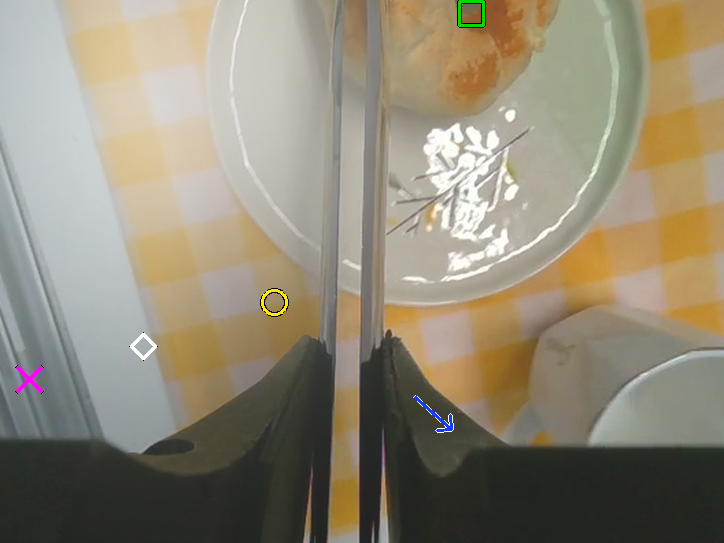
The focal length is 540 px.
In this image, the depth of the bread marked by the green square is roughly 21.1 centimetres.
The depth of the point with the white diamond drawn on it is 29.4 centimetres.
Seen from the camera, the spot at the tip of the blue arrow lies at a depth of 8.3 centimetres.
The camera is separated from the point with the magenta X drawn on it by 29.9 centimetres.
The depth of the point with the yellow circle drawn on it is 28.1 centimetres.
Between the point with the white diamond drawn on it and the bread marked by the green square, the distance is 23.1 centimetres.
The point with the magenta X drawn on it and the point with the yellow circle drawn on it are 14.8 centimetres apart.
